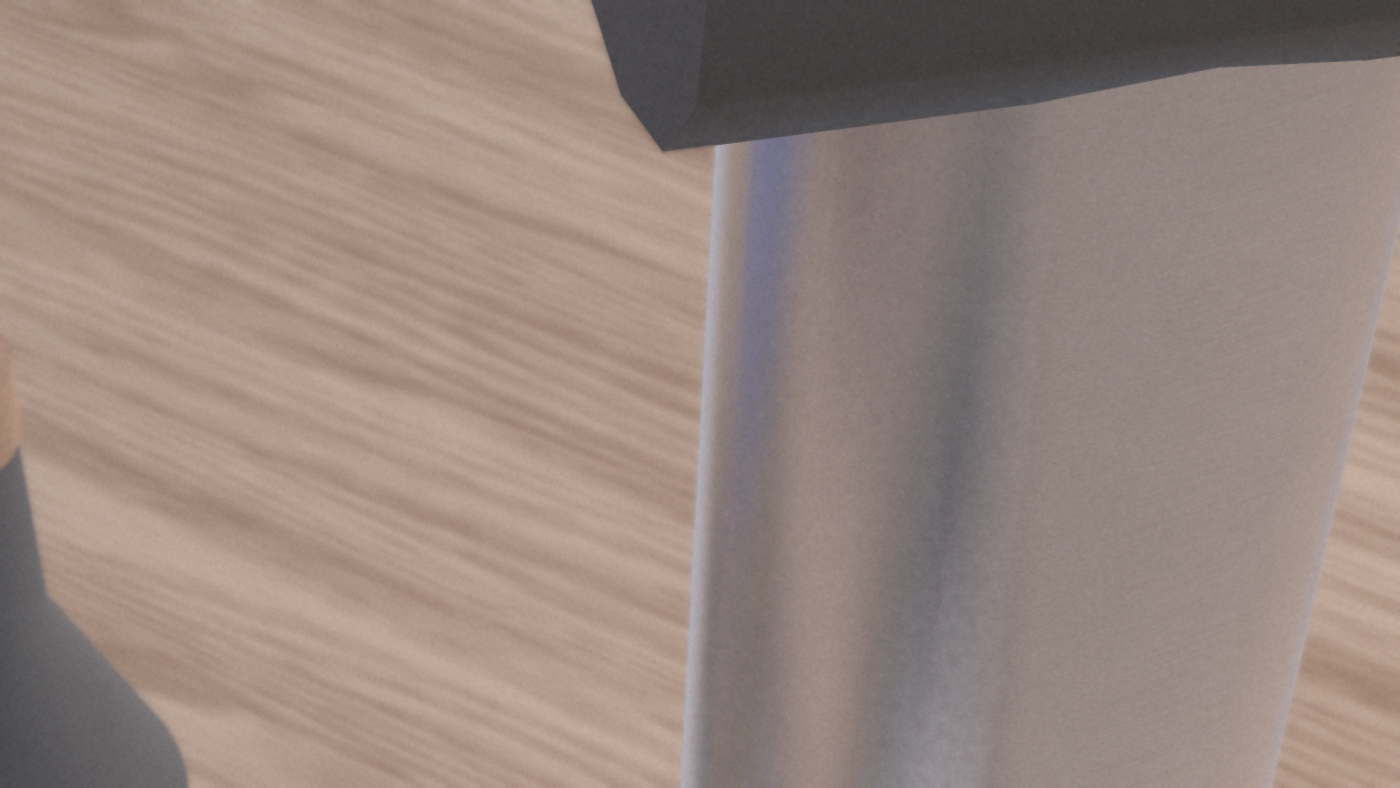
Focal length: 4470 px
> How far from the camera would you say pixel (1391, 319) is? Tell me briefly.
Estimated at 225 cm.
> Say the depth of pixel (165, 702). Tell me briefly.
Around 205 cm.
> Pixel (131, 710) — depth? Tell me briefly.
Pixel (131, 710) sits about 84 cm away.
